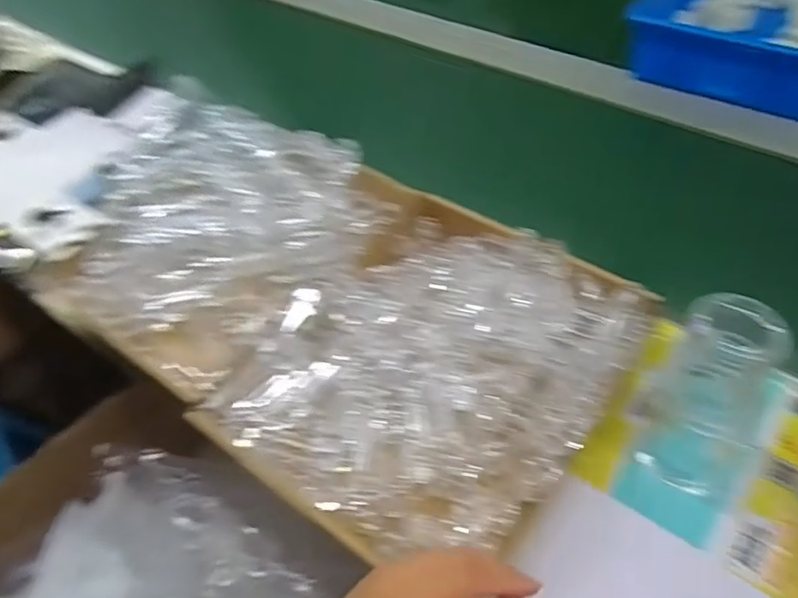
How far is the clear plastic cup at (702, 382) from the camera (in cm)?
41.5
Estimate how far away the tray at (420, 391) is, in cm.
51.5
